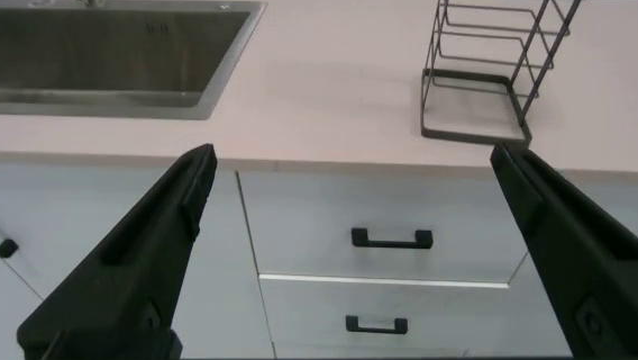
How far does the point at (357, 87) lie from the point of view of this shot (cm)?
Close to 45.9 cm.

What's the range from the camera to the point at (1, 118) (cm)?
It's roughly 41.1 cm from the lens.

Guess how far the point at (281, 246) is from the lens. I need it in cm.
Estimated at 46.5 cm.

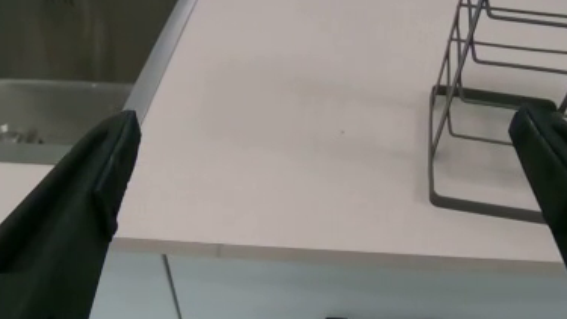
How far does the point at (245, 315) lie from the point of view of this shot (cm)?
Close to 41.5 cm.

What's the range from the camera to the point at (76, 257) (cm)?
It's roughly 9.1 cm from the lens.

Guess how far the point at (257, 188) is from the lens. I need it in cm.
Estimated at 36.8 cm.

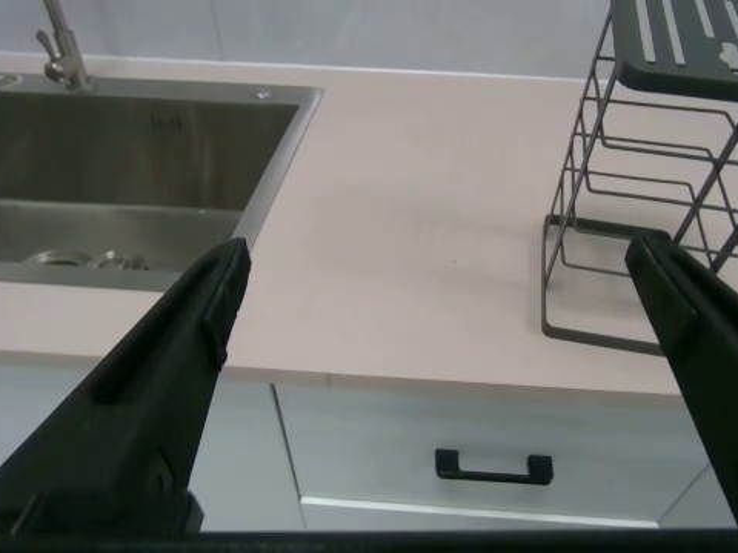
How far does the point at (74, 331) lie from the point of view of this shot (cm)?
Close to 36.7 cm.

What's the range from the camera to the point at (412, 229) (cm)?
It's roughly 44.8 cm from the lens.

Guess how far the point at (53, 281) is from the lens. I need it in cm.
Estimated at 40.4 cm.

